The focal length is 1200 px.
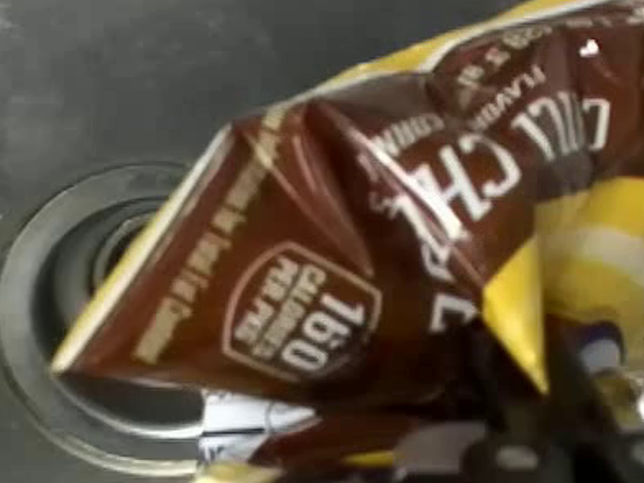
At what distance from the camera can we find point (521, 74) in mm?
159

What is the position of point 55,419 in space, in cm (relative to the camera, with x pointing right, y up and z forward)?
(-9.4, -6.3, 42.0)

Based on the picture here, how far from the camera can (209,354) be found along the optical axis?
0.149 meters

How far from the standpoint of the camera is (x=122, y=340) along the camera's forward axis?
0.482 ft

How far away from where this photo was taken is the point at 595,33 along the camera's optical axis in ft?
0.542

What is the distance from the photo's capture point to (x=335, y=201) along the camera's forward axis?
0.488ft

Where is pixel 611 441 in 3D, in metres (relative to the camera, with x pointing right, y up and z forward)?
(0.032, -0.022, 0.131)

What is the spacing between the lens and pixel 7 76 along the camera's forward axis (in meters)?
0.369

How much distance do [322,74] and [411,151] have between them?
9.15 inches

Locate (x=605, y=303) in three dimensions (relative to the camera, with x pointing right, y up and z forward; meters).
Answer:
(0.037, -0.008, 0.159)

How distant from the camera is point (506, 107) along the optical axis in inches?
6.17

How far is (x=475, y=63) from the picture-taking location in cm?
16.0

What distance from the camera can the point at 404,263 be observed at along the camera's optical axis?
0.150 metres

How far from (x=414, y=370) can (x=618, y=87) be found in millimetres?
47
